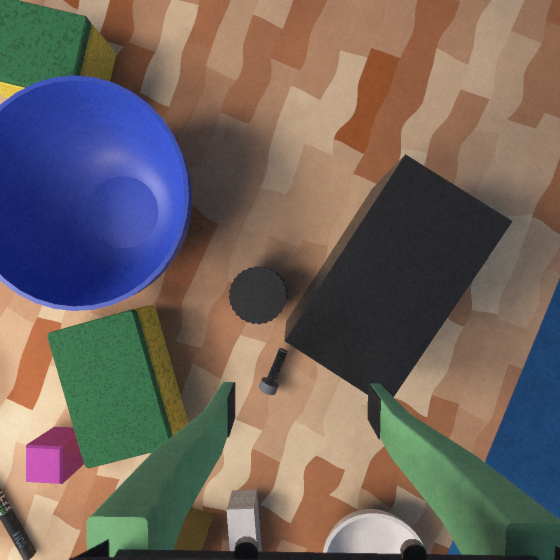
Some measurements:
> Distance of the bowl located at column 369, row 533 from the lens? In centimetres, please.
24.0 cm
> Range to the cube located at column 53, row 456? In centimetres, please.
22.2 cm
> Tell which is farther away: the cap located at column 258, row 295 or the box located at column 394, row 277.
the cap
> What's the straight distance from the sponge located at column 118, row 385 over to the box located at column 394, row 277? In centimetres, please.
20.5 cm
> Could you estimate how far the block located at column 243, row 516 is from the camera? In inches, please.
8.9 in
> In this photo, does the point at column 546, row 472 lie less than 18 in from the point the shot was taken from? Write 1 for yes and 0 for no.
0
